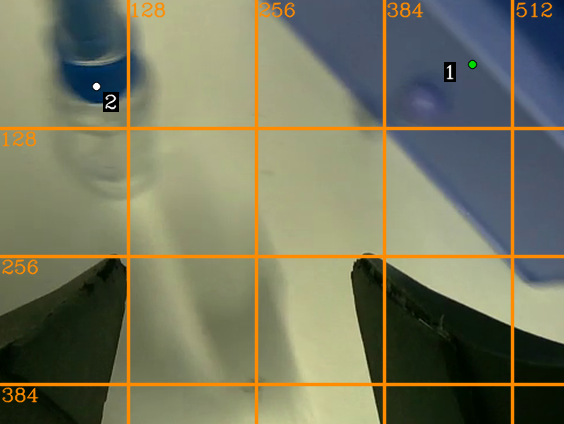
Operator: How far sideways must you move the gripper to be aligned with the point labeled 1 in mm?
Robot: right 90
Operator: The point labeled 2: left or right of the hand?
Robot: left
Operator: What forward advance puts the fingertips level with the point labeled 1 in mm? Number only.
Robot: 71
